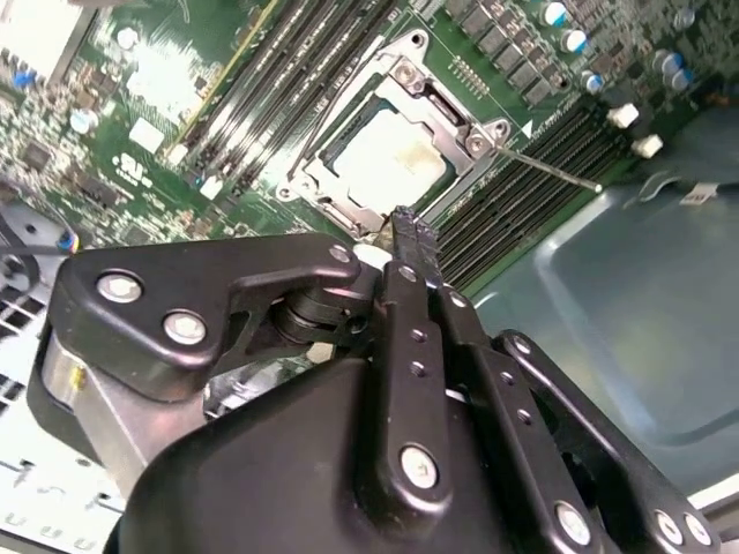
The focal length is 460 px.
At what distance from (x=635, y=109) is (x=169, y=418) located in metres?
0.212

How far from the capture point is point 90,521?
245mm

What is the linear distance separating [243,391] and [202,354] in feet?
0.907

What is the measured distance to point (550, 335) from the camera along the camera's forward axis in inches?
8.09

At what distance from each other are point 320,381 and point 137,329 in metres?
0.030

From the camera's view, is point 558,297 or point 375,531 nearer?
point 375,531

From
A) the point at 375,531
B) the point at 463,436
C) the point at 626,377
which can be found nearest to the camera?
the point at 375,531

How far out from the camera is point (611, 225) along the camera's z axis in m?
0.221

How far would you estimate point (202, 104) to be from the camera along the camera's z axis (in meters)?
0.207

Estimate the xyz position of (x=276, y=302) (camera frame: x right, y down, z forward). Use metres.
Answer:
(-0.021, 0.007, 0.108)

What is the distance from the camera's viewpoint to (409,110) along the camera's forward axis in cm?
20.4

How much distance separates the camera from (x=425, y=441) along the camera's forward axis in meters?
0.067

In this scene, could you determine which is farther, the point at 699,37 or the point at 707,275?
the point at 699,37

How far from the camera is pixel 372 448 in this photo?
6.4 cm

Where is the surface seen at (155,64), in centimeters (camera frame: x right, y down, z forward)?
(-9.4, -9.3, 20.0)

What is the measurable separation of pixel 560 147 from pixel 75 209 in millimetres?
247

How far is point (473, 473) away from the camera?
0.075 metres

